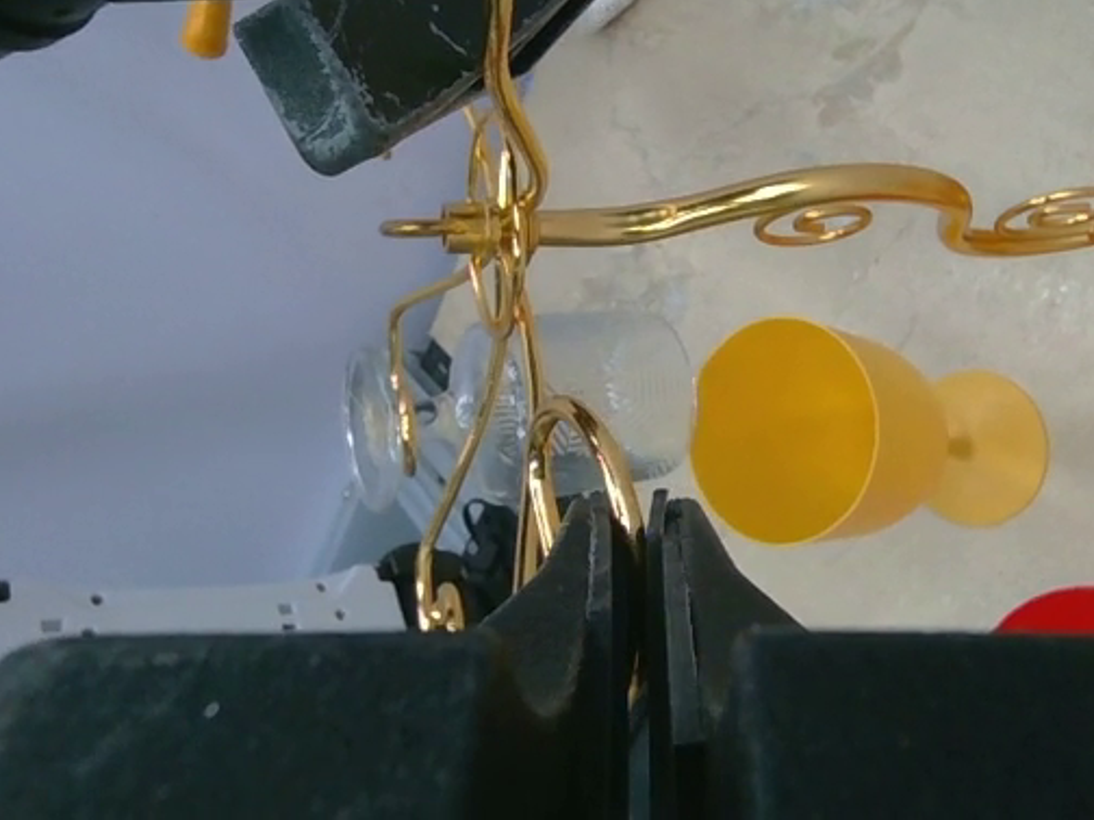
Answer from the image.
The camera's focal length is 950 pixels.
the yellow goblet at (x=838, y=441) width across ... 0.067 meters
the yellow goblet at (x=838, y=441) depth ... 0.378 meters
